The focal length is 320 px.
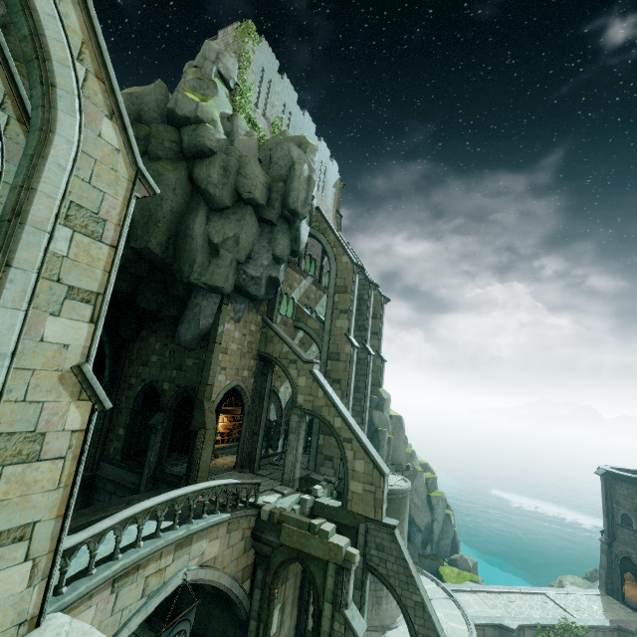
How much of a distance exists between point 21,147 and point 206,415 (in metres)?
13.6

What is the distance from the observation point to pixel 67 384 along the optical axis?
7648 millimetres

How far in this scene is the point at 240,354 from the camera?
67.7ft

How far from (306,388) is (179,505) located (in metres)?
9.77

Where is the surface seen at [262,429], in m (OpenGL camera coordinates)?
(-3.74, -7.38, -21.19)

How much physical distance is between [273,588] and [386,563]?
5673mm

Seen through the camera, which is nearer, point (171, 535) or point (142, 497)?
point (171, 535)

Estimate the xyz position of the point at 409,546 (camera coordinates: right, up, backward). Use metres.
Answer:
(8.15, -20.44, -28.50)

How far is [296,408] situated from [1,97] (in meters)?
18.0

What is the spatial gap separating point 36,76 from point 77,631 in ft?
41.4

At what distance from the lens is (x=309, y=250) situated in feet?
97.5

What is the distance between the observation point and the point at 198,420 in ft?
58.3

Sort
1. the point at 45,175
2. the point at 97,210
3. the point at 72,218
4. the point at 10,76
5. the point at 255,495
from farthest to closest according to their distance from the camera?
the point at 255,495 > the point at 10,76 > the point at 97,210 > the point at 72,218 > the point at 45,175

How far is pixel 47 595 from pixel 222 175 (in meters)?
18.0

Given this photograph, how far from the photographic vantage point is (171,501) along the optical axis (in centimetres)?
1118

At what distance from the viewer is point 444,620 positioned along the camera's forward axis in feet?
69.1

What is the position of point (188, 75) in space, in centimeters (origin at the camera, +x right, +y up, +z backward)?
(-789, 1479, -1936)

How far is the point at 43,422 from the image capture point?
7.23 meters

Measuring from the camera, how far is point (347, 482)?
1758 centimetres

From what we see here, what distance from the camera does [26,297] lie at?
22.6 feet

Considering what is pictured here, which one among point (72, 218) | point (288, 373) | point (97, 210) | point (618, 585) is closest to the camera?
point (72, 218)

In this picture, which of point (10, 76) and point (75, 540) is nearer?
point (75, 540)

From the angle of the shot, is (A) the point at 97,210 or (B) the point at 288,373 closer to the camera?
(A) the point at 97,210
